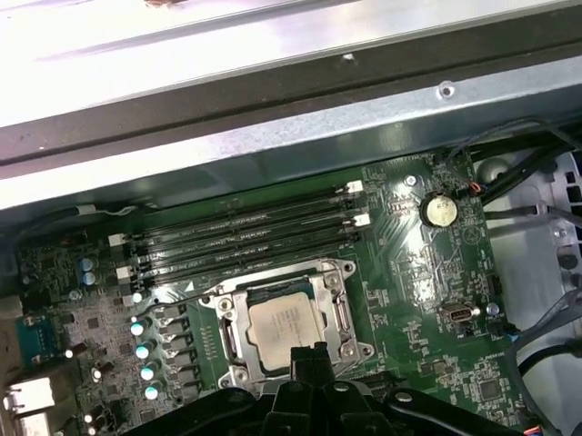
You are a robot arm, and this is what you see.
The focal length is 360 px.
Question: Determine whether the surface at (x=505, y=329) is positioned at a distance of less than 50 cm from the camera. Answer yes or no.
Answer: Yes.

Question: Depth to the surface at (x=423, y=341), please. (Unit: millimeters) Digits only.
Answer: 235

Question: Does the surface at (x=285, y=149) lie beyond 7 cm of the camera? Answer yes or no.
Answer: Yes.

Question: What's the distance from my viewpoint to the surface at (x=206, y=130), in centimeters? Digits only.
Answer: 8.5

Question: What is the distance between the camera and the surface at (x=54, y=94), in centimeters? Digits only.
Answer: 25.9

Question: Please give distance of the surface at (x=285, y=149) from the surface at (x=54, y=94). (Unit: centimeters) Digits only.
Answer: 25.1

